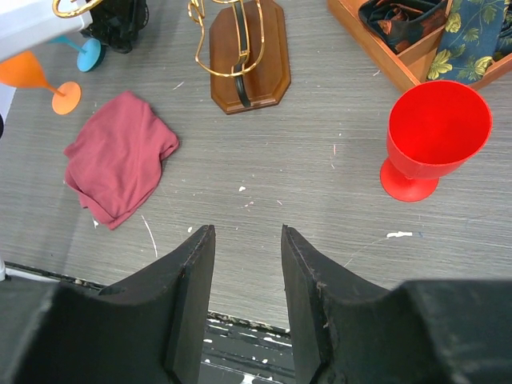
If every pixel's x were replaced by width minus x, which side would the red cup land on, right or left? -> Left.
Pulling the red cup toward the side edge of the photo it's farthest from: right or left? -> Left.
